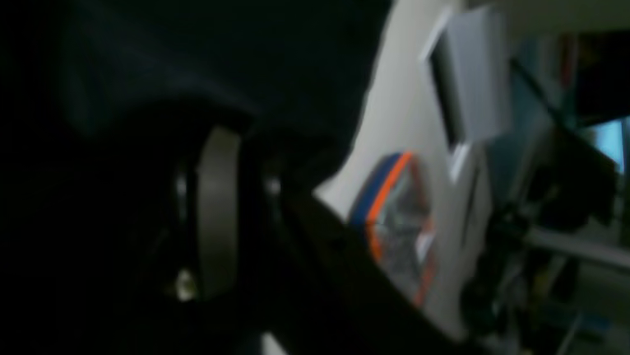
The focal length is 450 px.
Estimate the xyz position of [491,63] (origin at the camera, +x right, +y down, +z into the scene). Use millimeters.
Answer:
(209, -138, 609)

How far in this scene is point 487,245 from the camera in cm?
88.3

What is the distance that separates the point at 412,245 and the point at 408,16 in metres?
0.235

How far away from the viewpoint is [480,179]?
0.784 metres

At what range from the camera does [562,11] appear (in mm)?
592

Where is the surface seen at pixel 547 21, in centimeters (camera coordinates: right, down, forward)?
(27.0, -18.4, 60.8)

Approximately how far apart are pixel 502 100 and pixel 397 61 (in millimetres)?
228

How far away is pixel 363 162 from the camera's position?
452 mm

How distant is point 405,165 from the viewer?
46.5 centimetres

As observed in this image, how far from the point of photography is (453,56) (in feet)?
1.900

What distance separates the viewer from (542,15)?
0.603 m

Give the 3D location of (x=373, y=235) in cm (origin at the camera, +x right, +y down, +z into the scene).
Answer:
(5.2, 5.5, 43.6)

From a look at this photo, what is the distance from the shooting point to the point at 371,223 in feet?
1.418

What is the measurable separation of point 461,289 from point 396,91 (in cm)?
44.6

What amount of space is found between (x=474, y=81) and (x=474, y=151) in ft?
0.507

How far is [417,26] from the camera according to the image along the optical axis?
0.508m
